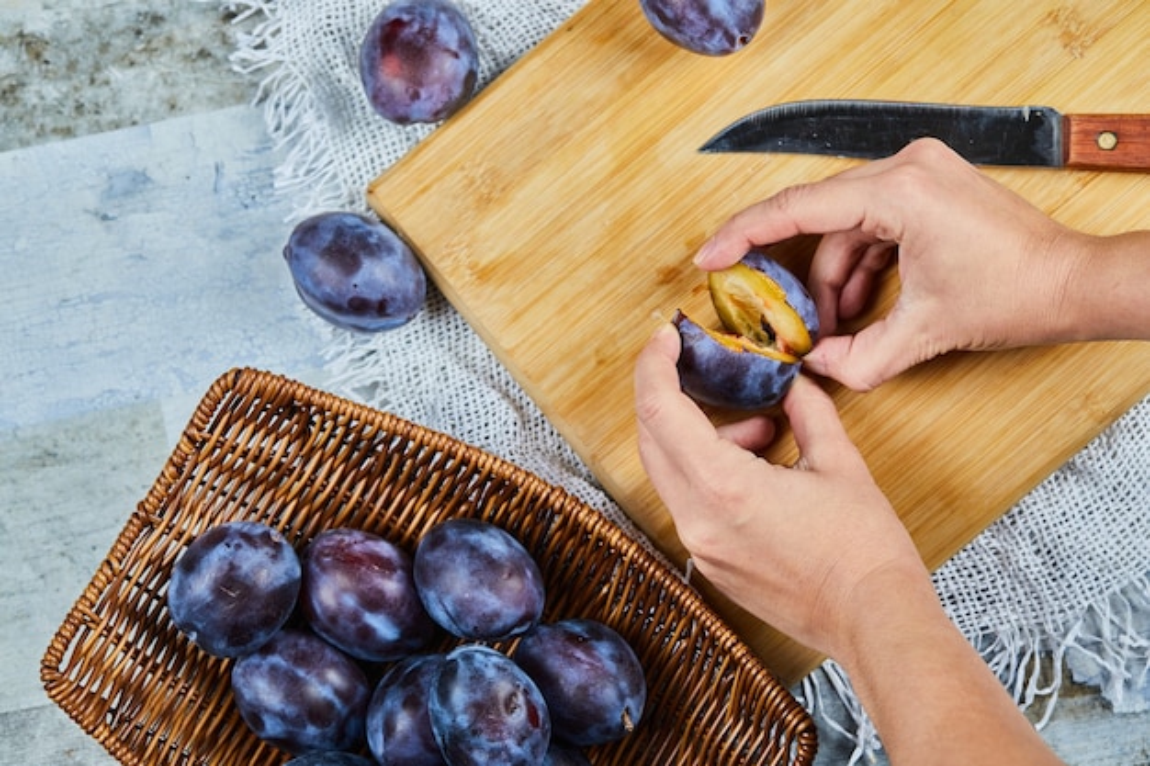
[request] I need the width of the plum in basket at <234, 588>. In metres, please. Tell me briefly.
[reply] The plum in basket at <234, 588> is approximately 0.046 m in width.
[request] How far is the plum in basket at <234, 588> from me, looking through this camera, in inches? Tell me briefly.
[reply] The range from the camera to the plum in basket at <234, 588> is 28.4 in.
